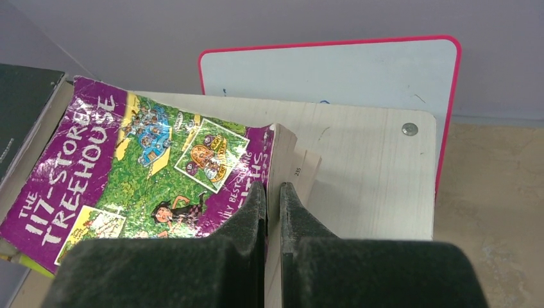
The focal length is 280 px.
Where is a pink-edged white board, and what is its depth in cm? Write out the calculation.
Location: (334, 71)
Endpoints: (200, 69), (450, 115)
Apparent size = √((450 - 200)² + (115 - 69)²) = 254 px
Actual size ≈ 41.6 cm
Distance = focal length · actual size / apparent size = 280 · 41.6 / 254 = 45.9 cm
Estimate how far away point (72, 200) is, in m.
0.182
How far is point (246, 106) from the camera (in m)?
0.276
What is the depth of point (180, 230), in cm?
15.6
